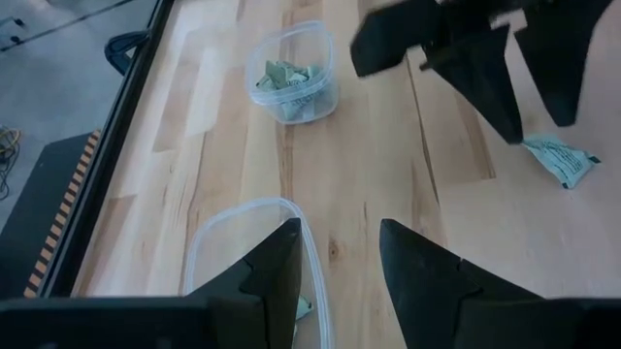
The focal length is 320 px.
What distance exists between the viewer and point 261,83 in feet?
0.977

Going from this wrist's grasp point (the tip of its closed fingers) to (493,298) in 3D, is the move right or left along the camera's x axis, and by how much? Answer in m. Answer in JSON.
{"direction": "right", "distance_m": 0.023}

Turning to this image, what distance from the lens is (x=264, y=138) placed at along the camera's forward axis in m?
0.325

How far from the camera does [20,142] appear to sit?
2158mm

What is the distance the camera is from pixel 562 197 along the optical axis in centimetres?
21.1

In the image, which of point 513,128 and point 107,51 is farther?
point 107,51

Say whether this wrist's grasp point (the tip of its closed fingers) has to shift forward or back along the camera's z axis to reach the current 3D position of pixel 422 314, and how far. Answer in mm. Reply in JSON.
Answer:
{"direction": "back", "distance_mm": 36}

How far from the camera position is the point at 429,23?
0.532 ft

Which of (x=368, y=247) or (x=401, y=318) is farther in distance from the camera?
(x=368, y=247)

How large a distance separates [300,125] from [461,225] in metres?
0.174

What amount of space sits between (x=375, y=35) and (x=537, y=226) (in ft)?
0.541

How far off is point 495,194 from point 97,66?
2.843 m

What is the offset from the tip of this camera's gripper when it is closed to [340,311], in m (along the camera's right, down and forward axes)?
(0.009, 0.077, 0.115)

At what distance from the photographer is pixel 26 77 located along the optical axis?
8.587ft

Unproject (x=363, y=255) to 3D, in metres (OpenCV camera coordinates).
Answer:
(0.038, 0.059, 0.237)

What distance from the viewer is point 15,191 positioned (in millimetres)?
1910

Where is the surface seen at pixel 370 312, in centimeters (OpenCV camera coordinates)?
(4.0, 9.4, 21.8)

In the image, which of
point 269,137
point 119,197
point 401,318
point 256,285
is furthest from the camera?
point 119,197

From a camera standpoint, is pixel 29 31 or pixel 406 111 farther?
pixel 29 31

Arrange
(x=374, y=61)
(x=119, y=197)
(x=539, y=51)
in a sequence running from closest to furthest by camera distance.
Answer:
(x=374, y=61) → (x=539, y=51) → (x=119, y=197)

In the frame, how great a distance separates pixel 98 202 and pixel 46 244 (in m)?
1.687

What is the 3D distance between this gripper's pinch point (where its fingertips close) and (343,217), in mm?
149

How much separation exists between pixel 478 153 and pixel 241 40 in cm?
33.0

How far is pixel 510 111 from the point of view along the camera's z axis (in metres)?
0.187

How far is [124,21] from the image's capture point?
253.5 centimetres

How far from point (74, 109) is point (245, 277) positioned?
2.682 meters

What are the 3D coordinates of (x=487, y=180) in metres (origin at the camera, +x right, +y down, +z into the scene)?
(0.130, 0.002, 0.232)
